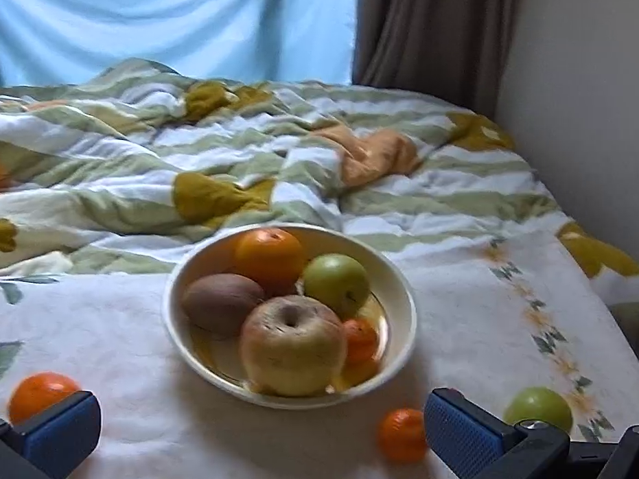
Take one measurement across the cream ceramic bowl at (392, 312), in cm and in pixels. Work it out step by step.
Real size ≈ 19.4 cm
Opposite edges: (163, 316), (415, 316)
Size in pixels = 415 - 163 = 252 px
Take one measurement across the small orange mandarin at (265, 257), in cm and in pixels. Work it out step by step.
Real size ≈ 5.9 cm
Opposite edges: (235, 244), (301, 273)
Size in pixels = √((301 - 235)² + (273 - 244)²) = 72 px
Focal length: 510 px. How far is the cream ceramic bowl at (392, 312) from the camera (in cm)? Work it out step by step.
Distance = focal length · real size / size in pixels = 510 · 19.4 / 252 = 39.3 cm
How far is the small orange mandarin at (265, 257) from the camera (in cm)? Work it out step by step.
Distance = focal length · real size / size in pixels = 510 · 5.9 / 72 = 41.8 cm
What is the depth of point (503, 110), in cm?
132.8
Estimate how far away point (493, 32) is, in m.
1.238
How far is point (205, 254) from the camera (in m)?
0.436
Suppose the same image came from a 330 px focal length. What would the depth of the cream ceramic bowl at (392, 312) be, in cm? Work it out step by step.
Distance = focal length · real size / size in pixels = 330 · 19.4 / 252 = 25.4 cm
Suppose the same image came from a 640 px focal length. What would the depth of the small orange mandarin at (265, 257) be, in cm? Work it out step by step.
Distance = focal length · real size / size in pixels = 640 · 5.9 / 72 = 52.4 cm
